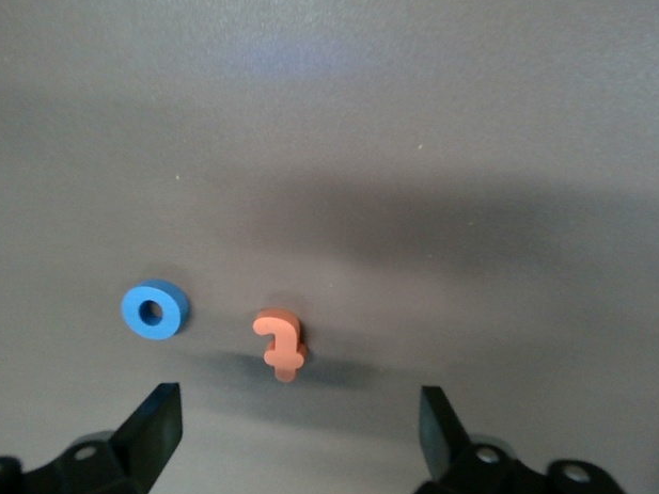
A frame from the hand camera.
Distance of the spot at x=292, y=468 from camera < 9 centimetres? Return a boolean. false
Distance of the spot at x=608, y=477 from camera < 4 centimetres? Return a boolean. false
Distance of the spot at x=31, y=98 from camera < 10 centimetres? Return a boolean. false
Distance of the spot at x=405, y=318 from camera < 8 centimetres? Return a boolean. false
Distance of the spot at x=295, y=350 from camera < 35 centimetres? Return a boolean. true
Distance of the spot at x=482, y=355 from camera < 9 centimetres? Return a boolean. false
